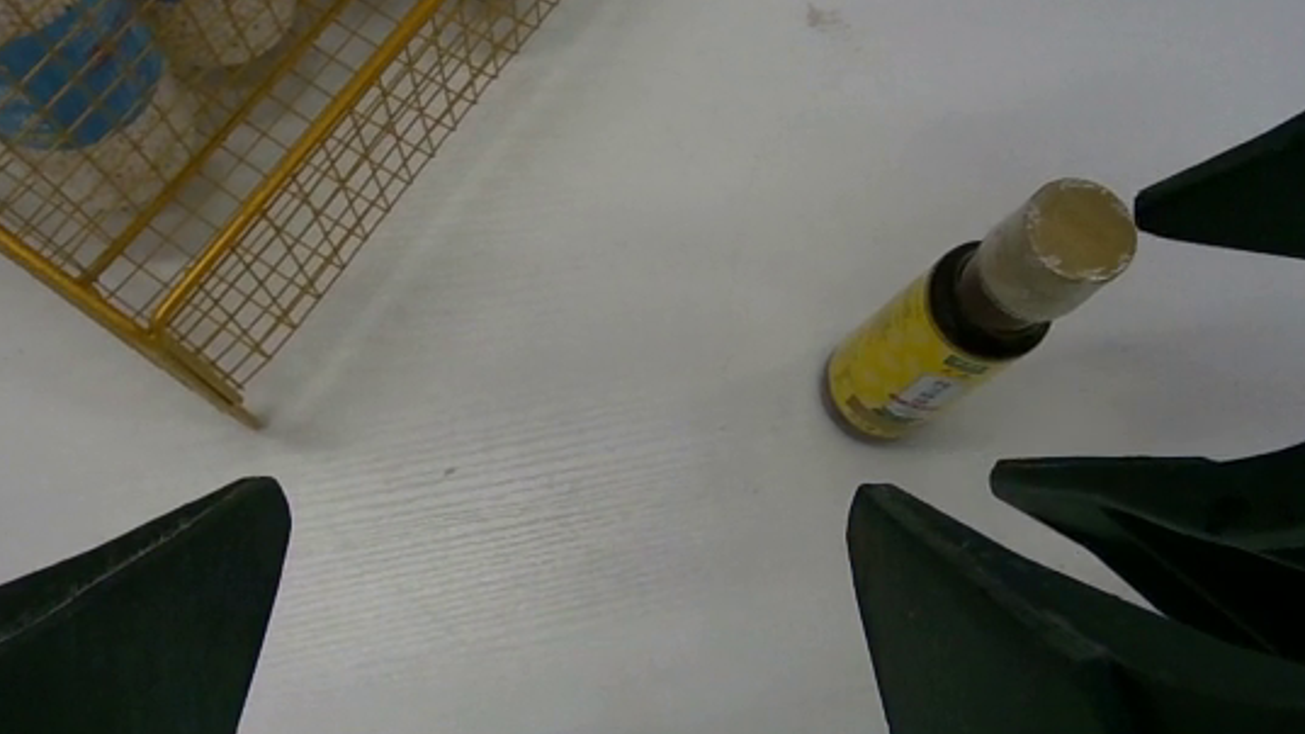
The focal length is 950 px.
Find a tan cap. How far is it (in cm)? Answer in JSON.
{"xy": [1068, 241], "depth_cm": 22.1}
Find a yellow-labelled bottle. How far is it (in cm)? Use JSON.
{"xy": [978, 314], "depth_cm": 25.4}
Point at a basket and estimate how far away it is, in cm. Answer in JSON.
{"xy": [215, 256], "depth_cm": 24.4}
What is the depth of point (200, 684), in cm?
12.0
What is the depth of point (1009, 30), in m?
0.413
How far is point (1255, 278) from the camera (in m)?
0.388
